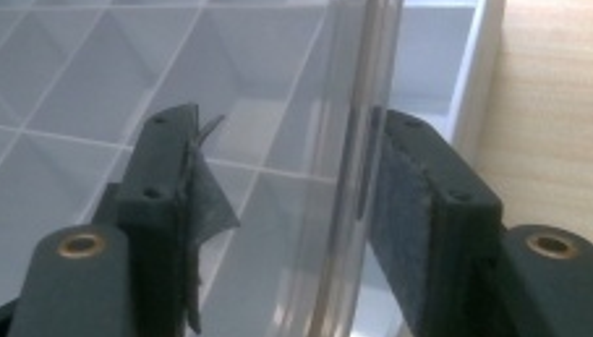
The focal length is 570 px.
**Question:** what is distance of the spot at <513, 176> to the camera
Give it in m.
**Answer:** About 0.24 metres from the camera.

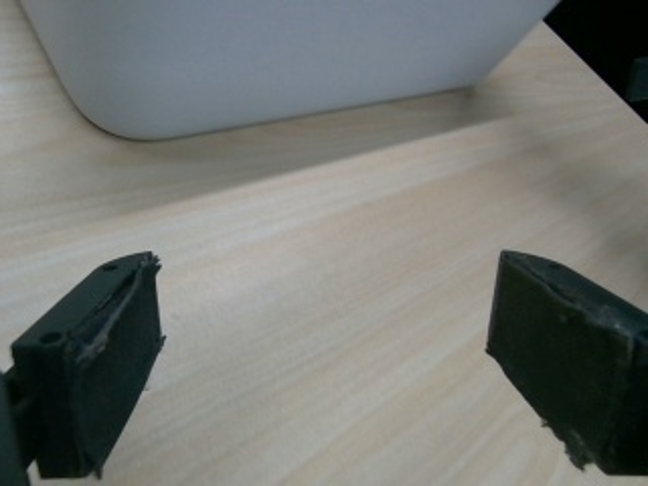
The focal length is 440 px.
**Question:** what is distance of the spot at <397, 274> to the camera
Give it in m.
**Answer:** About 0.21 metres from the camera.

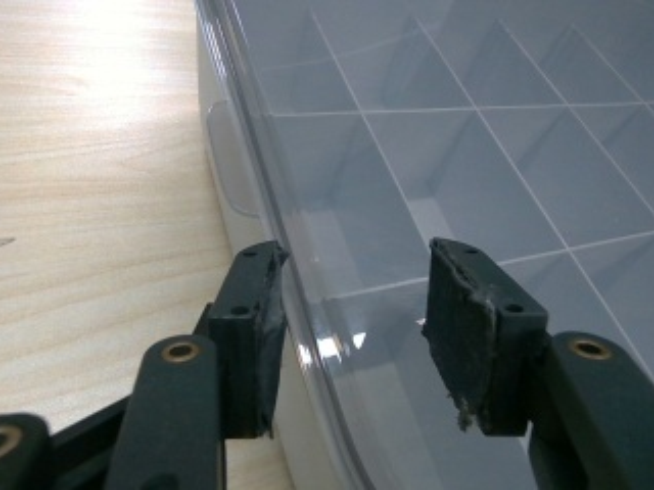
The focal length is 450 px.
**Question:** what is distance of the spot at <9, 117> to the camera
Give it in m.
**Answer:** About 0.21 metres from the camera.

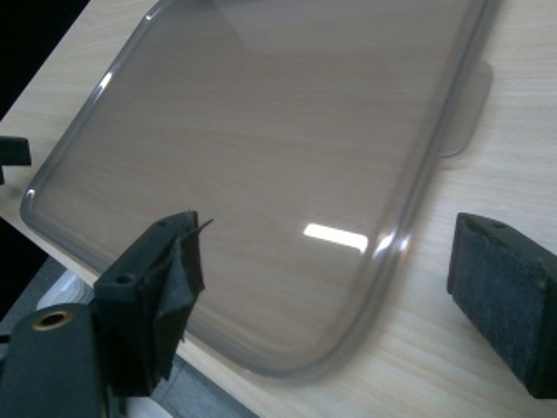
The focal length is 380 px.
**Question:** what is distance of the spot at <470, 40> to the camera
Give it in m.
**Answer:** About 0.16 metres from the camera.

